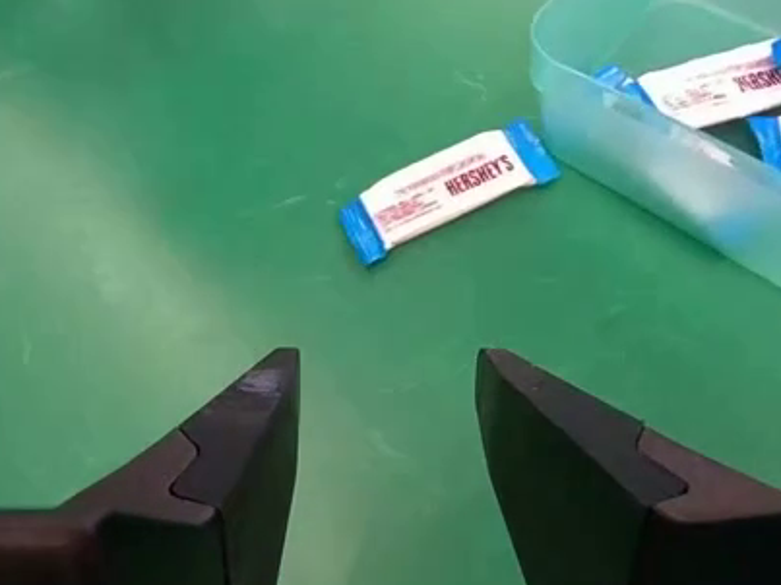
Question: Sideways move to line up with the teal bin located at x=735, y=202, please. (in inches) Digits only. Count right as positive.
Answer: 5

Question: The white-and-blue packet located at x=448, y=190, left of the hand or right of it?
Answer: right

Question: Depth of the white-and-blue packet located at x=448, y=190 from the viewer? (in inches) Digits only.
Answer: 11

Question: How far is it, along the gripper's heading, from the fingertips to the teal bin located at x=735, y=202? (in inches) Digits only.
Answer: 5

